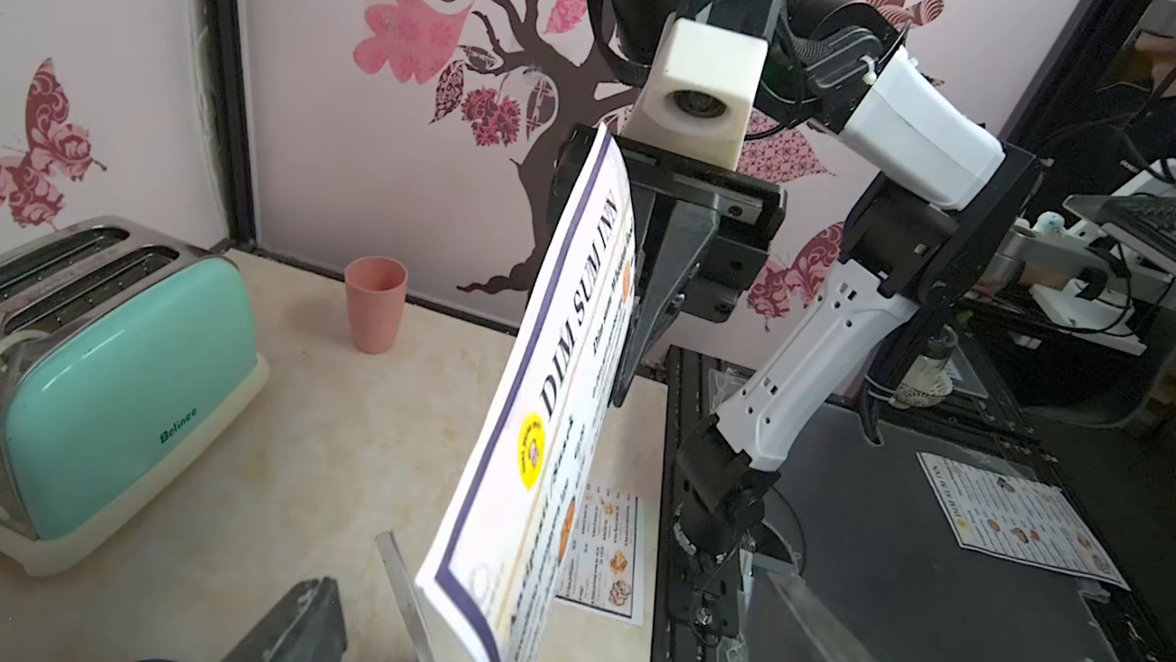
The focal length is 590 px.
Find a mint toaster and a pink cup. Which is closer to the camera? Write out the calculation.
Mint toaster: at (71, 369), depth ≈ 46.3 cm
Pink cup: at (377, 281), depth ≈ 79.2 cm
Compare the depths: 46.3 < 79.2
Closer to the camera: mint toaster
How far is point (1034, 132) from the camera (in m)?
0.650
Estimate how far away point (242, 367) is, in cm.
65.6
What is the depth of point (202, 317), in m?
0.581
